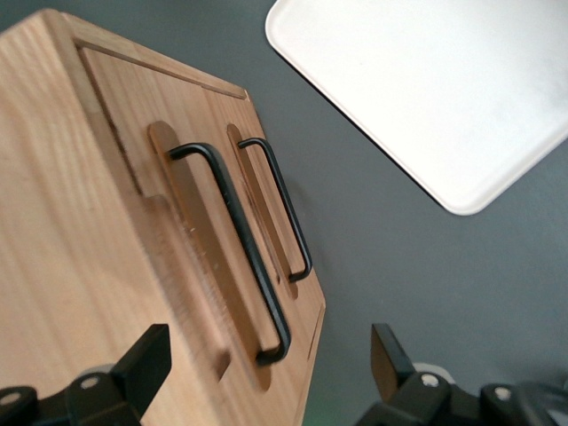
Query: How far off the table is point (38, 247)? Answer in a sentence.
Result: Relative to the table, the height of point (38, 247) is 34 cm.
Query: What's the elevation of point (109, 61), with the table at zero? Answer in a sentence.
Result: Measured up from the table, point (109, 61) is at 30 cm.
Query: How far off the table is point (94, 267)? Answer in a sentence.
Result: Point (94, 267) is 34 cm above the table.
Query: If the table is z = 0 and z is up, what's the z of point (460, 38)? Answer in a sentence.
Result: Relative to the table, the height of point (460, 38) is 0 cm.
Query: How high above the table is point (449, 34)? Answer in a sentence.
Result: Measured up from the table, point (449, 34) is at 0 cm.
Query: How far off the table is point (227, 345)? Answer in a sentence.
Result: Point (227, 345) is 31 cm above the table.
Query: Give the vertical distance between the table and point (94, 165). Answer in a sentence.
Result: Point (94, 165) is 34 cm above the table.
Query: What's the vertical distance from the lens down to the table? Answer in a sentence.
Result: The camera is 49 cm above the table.
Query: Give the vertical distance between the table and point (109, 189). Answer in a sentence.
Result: Measured up from the table, point (109, 189) is at 34 cm.
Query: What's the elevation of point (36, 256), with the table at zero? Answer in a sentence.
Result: Point (36, 256) is 34 cm above the table.
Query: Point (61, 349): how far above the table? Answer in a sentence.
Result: Point (61, 349) is 34 cm above the table.
